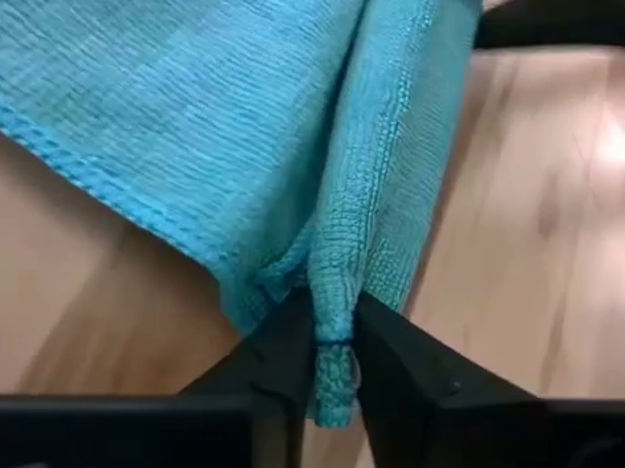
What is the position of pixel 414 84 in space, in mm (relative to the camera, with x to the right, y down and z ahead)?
(30, -44, 128)

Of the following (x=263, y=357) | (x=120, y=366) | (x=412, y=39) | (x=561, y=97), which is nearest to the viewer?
(x=263, y=357)

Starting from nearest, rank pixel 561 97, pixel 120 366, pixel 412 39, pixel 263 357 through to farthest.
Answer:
pixel 263 357 < pixel 120 366 < pixel 412 39 < pixel 561 97

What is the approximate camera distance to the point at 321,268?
0.096 metres

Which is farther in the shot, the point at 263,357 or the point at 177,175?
the point at 177,175

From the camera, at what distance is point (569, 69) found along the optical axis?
0.225 meters

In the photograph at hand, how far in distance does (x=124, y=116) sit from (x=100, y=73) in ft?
0.034

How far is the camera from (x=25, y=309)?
0.084 meters

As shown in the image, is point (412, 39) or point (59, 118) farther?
point (412, 39)

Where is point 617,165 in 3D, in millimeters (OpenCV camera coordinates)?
(174, -39, 249)

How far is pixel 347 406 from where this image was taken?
8.9 centimetres

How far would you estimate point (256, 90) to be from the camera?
0.115m

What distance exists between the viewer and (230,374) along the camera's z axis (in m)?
0.064

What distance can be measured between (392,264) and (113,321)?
0.073 m

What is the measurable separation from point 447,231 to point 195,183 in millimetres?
100

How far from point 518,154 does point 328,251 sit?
136 millimetres

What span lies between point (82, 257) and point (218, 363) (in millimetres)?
46

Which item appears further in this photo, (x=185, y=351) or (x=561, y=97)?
(x=561, y=97)

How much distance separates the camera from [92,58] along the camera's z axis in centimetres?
9.3

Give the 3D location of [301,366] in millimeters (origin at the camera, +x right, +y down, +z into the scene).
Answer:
(-2, 22, 70)

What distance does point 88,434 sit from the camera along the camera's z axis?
3.4cm

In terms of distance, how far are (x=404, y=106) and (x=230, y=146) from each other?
0.050 meters

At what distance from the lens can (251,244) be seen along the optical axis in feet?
0.338
